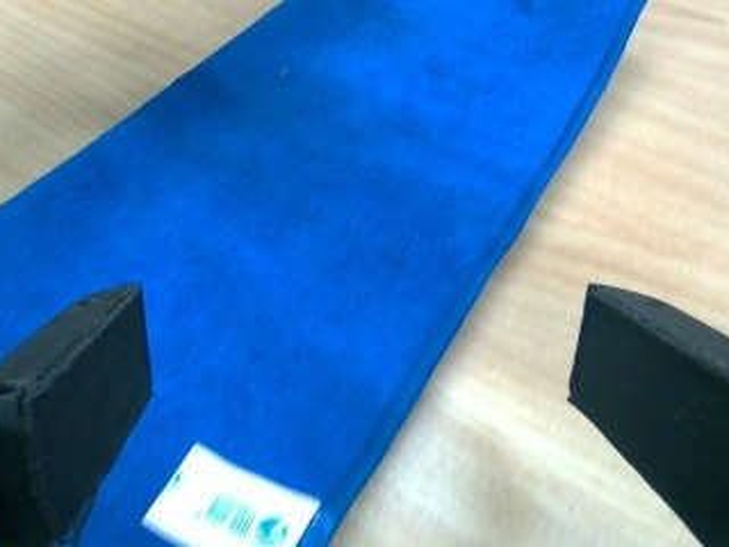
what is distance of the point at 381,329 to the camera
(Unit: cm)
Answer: roughly 15.1 centimetres
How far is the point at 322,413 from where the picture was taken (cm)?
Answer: roughly 13.7 centimetres
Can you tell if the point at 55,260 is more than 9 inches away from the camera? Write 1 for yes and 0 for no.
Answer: 0
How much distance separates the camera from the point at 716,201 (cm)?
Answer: roughly 18.2 centimetres
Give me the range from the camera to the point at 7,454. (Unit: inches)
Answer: roughly 2.2 inches
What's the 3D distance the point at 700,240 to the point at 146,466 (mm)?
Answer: roughly 185 millimetres
